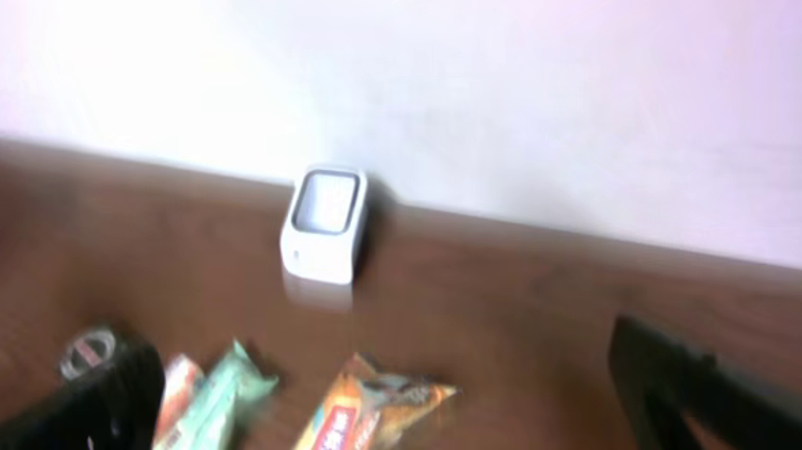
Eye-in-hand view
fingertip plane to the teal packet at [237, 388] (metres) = 0.213
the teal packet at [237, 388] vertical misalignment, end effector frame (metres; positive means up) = -0.239
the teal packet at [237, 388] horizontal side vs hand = left
